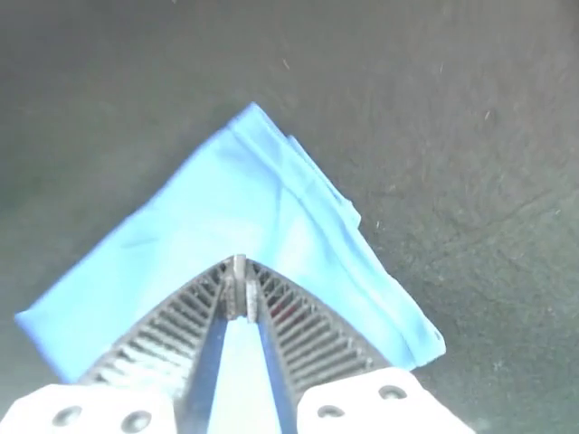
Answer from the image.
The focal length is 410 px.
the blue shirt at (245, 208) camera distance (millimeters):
223
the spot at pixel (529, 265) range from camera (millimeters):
212
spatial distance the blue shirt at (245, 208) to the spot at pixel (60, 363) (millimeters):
138
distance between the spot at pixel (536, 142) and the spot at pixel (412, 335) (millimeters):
119
